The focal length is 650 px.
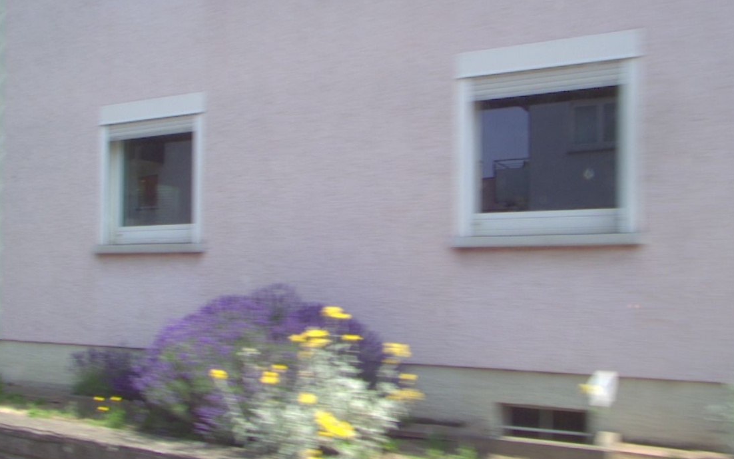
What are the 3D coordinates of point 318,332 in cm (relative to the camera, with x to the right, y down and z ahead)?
(-29, 58, 381)

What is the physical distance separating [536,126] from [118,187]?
5.01 meters

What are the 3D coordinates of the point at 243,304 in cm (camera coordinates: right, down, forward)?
(-94, 55, 494)

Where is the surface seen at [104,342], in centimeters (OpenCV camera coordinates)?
(-263, 108, 640)

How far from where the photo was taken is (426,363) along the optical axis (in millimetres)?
5073

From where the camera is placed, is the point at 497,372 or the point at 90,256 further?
the point at 90,256

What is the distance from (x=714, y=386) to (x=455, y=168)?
2299 millimetres

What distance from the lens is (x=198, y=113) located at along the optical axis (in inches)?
241

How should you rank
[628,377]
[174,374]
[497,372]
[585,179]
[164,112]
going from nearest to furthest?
[174,374], [628,377], [497,372], [164,112], [585,179]

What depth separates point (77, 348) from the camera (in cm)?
656

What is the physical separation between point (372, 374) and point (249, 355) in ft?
3.03

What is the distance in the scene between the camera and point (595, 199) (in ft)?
26.4

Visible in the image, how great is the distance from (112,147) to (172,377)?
9.81 ft

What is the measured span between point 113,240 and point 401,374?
3.44 m

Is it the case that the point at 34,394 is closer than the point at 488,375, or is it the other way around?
the point at 488,375

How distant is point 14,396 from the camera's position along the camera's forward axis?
643 centimetres

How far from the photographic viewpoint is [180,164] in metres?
9.92

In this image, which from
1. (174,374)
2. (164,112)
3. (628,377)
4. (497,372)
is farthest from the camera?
(164,112)

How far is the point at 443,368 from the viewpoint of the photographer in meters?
5.05

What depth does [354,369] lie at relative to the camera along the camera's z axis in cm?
436

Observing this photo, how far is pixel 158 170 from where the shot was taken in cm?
965

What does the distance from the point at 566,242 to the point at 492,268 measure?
0.57 metres

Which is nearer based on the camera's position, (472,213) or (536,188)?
(472,213)
